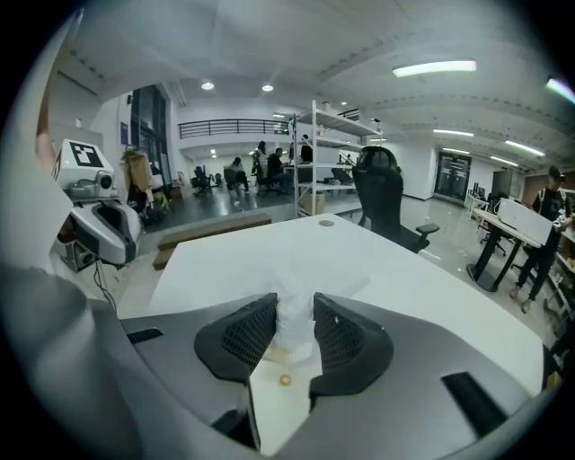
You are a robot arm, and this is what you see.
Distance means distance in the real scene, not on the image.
Distance (pixel 241,202, pixel 209,296):
313.6 centimetres
pixel 325,285 depth (from camera):
23.0 centimetres
farther target (pixel 364,260, pixel 209,296):
pixel 364,260
z offset pixel 308,198 from pixel 352,282:
211.2 centimetres
sensor-to-pixel 375,301 distance:
18.7 centimetres
pixel 241,202 depth estimate:
304.7 centimetres
est. distance pixel 308,198 to pixel 364,260:
214.9 centimetres
distance from pixel 352,282 to pixel 375,301:
5.4 centimetres
